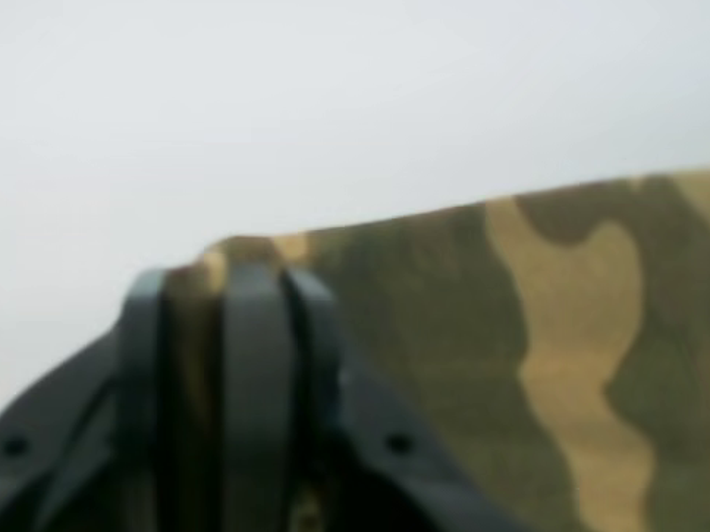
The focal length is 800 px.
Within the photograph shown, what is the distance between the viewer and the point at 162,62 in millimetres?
268

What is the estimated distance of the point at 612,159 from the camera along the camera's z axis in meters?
0.249

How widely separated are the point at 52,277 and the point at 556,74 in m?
0.164

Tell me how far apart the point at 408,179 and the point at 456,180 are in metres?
0.014

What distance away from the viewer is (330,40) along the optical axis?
0.268m

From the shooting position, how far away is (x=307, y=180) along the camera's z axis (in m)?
0.247

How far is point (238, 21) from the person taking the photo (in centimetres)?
27.3

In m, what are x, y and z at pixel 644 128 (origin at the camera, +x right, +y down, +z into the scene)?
(0.081, -0.038, 0.252)

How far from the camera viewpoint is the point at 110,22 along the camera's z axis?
27.5 centimetres

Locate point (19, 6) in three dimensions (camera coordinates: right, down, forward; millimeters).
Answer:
(-119, -92, 280)

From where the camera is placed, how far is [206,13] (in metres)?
0.275

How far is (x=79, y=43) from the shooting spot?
27.3 cm

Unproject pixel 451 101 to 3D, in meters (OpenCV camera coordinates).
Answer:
(0.027, -0.048, 0.257)

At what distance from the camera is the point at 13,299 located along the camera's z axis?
0.235 meters
